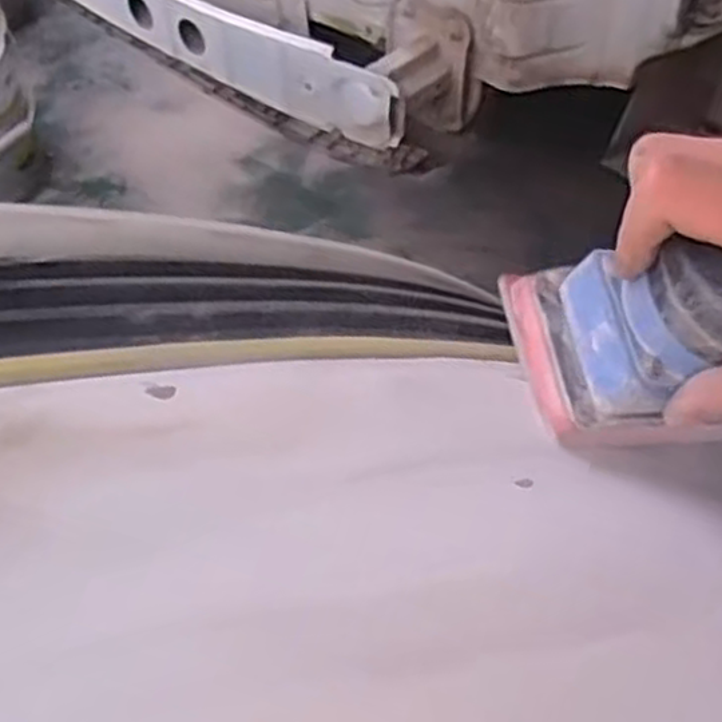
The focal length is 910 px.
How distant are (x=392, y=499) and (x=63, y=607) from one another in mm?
104

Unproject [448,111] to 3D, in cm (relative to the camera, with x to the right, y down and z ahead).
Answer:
(12.3, -33.9, 129.7)

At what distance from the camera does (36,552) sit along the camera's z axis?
0.24 m

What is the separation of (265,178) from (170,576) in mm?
1658

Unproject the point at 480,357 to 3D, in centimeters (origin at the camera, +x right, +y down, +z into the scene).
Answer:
(4.8, -0.1, 36.4)

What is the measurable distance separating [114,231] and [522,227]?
1355mm

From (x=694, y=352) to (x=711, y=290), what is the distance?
0.03m

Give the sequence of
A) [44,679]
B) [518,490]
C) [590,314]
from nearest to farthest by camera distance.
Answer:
[44,679] → [518,490] → [590,314]

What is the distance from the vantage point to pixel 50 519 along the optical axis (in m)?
0.25

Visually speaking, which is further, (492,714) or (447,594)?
(447,594)

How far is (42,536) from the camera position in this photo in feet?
0.81

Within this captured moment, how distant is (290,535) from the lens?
0.861 ft

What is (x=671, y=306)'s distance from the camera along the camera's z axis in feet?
1.03

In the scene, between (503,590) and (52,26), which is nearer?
(503,590)

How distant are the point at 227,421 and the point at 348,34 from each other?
117.0 cm

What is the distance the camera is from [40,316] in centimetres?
33.2

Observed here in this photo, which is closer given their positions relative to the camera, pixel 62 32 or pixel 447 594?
pixel 447 594

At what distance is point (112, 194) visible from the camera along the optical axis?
6.031 feet

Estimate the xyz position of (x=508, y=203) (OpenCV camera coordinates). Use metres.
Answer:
(0.279, -0.291, 1.739)

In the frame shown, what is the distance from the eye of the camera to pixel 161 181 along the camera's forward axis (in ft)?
6.35

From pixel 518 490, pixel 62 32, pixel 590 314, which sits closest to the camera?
pixel 518 490

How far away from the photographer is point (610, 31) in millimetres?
1164

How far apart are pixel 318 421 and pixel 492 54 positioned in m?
1.00
